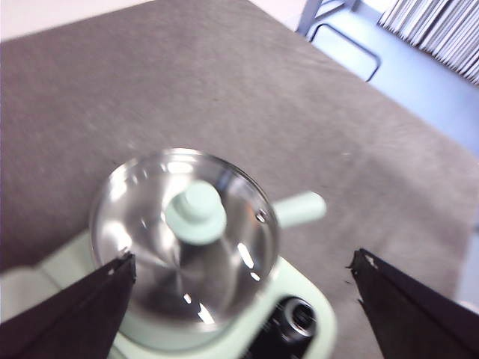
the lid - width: 15.3 centimeters.
